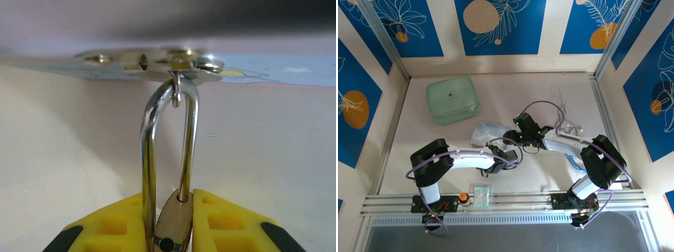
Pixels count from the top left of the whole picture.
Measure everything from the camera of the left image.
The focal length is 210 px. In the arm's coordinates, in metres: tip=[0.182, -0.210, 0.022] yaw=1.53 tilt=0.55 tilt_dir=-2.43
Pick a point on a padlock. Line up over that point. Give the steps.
Padlock: pixel (173, 223)
Where the gripper would land: (171, 202)
Error right in the picture ~ 0.007 m
Error up in the picture ~ -0.001 m
Picture right, in the arm's axes = (cos(yaw), sin(yaw)) = (cos(1.53), sin(1.53)) = (0.041, 0.999)
Picture up, in the arm's axes = (-sin(yaw), cos(yaw)) = (-0.999, 0.041)
Move = error right * picture right + error up * picture up = 0.007 * (0.041, 0.999) + (-0.001) * (-0.999, 0.041) = (0.001, 0.007) m
Goal = tip + move = (0.182, -0.210) + (0.001, 0.007) = (0.183, -0.203) m
Distance to move = sqrt(0.001**2 + 0.007**2) = 0.007 m
Already lined up (within 0.02 m)? 0.007 < 0.02, so yes
